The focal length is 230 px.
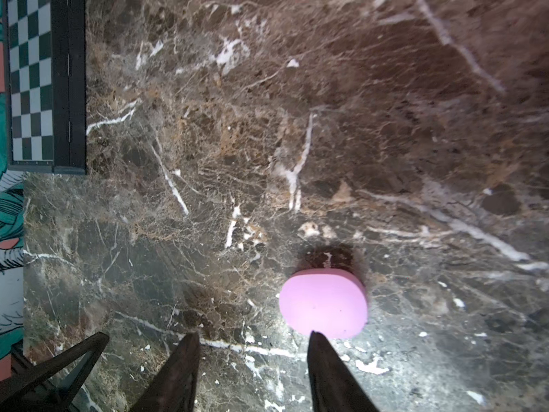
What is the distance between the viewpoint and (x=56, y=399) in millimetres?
174

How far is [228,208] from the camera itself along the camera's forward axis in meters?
0.212

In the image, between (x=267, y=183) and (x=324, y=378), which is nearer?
(x=324, y=378)

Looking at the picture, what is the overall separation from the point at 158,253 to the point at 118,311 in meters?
0.109

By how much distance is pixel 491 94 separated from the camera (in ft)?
0.484

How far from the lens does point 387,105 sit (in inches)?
6.51

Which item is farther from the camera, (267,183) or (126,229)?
(126,229)

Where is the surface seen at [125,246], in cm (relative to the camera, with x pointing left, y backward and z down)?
(18.5, -26.6, 4.7)

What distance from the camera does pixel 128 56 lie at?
9.97 inches

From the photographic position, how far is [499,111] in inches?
5.77

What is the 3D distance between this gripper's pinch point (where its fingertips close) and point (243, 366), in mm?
149

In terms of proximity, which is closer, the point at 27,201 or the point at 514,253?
the point at 514,253

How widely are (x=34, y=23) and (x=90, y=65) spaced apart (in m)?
0.070

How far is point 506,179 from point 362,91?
0.315 ft

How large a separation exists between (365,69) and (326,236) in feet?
0.371

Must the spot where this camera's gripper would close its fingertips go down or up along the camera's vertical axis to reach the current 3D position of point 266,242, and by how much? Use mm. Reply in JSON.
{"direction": "up", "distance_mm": 24}

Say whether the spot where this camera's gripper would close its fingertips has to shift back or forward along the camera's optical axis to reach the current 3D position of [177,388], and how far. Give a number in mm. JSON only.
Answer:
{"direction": "back", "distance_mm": 27}

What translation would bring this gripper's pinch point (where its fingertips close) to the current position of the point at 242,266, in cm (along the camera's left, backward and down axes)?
(2.0, -11.6, -0.1)

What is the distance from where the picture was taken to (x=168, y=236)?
24.0 cm

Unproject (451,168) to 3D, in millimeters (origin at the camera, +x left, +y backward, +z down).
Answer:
(-107, -154, -21)

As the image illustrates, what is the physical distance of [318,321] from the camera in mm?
158

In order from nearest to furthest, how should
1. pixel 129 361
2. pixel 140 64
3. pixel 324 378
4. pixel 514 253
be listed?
1. pixel 324 378
2. pixel 514 253
3. pixel 140 64
4. pixel 129 361

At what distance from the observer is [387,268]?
168 millimetres

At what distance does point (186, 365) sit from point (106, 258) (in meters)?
0.283

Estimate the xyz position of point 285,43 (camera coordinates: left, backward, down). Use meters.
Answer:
(-0.008, -0.189, -0.120)

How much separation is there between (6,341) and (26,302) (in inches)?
4.41

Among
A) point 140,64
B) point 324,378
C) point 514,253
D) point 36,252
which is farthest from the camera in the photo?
point 36,252
